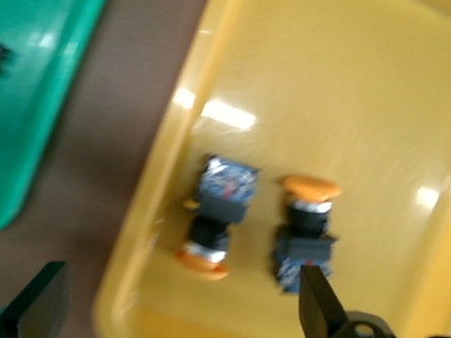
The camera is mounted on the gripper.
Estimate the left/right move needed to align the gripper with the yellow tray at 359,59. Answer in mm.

Right 122 millimetres

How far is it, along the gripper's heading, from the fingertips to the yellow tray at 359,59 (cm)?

14.4 centimetres

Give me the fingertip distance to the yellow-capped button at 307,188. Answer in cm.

13.6 centimetres

